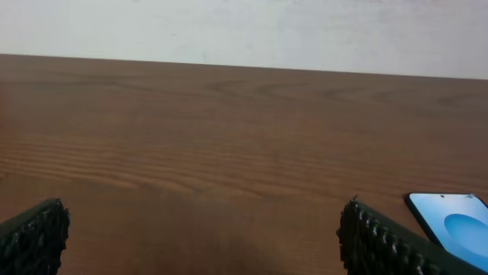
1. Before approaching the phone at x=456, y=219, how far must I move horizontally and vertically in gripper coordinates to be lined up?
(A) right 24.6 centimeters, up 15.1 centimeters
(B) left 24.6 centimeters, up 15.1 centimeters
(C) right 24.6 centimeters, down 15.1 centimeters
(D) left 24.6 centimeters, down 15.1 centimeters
C
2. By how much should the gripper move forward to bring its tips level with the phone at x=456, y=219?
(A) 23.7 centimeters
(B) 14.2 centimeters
B
